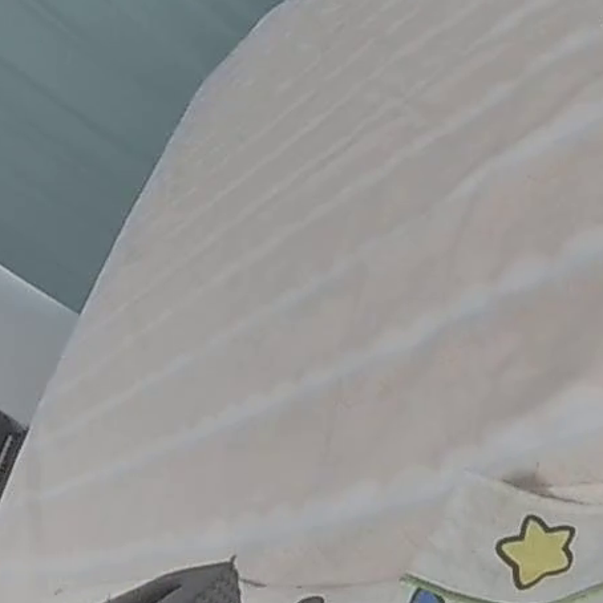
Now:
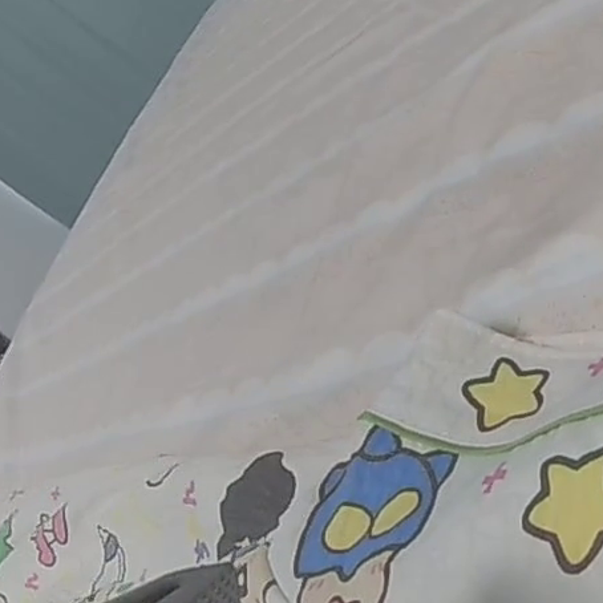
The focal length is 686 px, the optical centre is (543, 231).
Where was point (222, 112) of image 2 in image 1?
[223, 210]
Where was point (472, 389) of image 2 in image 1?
[505, 548]
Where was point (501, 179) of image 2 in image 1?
[510, 316]
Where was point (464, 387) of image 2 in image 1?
[497, 546]
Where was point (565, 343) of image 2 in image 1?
[584, 495]
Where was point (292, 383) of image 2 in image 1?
[325, 513]
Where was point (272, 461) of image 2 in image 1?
out of view
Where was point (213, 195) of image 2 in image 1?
[222, 304]
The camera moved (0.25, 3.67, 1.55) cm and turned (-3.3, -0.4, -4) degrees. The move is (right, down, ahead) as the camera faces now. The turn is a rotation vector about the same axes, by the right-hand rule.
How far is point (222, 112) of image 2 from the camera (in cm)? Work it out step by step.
Same point in image 1: (223, 210)
Lens distortion: too large to triangulate
Depth ≈ 62.8 cm
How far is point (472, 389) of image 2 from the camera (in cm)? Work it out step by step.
Same point in image 1: (505, 548)
Lens distortion: too large to triangulate
Depth ≈ 17.5 cm
